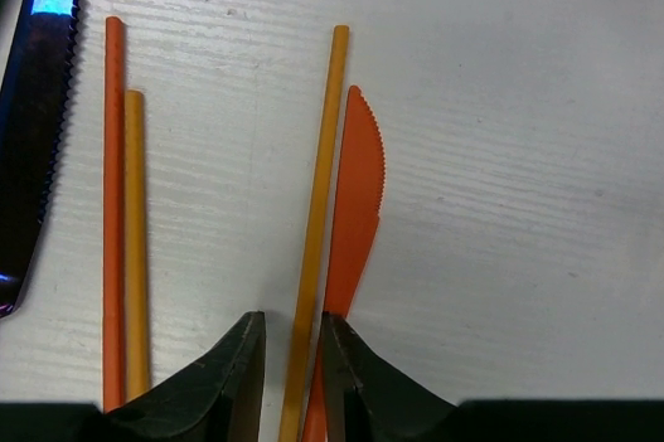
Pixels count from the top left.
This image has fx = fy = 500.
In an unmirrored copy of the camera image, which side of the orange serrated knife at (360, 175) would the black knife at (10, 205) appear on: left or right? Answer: left
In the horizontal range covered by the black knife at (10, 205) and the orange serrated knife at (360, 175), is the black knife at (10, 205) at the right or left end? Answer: left
